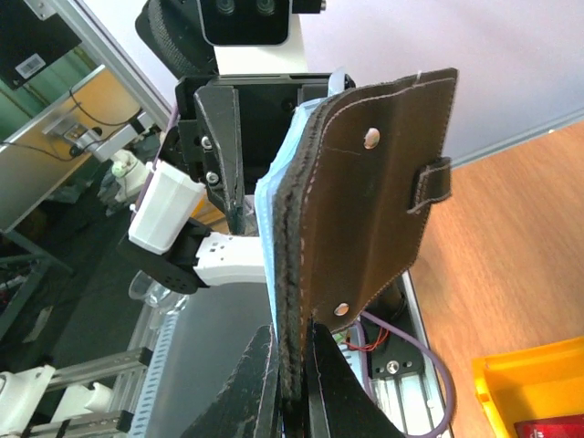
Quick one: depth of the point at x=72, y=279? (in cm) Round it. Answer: About 321 centimetres
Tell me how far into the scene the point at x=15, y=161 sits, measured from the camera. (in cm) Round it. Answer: About 66 centimetres
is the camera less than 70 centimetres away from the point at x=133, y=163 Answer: No
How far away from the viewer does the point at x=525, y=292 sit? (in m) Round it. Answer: About 0.43 metres
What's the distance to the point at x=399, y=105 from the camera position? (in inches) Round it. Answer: About 4 inches
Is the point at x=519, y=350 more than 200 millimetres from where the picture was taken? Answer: Yes
